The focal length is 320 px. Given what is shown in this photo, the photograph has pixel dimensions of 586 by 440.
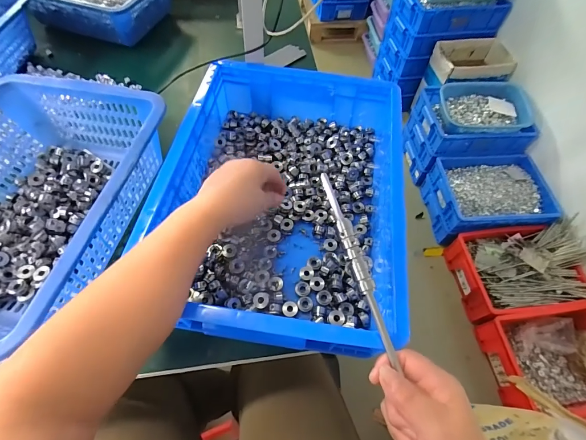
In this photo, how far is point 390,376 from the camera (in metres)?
0.282

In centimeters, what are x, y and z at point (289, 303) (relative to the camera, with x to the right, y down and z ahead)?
(-0.5, 10.8, 41.5)

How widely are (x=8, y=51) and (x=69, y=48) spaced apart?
0.134 meters

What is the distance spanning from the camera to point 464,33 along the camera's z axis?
57.01 inches

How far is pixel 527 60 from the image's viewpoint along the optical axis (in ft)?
5.068

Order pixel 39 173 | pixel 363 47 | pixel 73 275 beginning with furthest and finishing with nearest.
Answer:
pixel 363 47 → pixel 39 173 → pixel 73 275

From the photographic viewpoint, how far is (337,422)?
0.496 meters

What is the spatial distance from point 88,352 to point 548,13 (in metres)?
1.952

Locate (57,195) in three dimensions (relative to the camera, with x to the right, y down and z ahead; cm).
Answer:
(-34.4, -3.6, 46.8)

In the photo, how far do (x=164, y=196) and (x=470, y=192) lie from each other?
4.202 ft

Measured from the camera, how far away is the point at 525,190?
4.533 ft

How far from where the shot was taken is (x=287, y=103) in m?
0.573

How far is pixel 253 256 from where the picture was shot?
0.452m

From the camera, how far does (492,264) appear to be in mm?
1212

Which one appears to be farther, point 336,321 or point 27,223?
point 27,223

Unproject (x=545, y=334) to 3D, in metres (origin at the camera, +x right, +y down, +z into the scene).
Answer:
(0.933, 0.424, 1.182)

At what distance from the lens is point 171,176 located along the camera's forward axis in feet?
1.333

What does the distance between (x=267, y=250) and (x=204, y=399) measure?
35.3 centimetres

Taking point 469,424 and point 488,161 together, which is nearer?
point 469,424

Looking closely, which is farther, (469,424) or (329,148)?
(329,148)

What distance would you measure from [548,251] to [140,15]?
153.4cm

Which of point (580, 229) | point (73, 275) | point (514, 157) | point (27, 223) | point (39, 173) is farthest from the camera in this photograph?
point (514, 157)

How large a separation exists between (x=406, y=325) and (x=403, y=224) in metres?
0.116
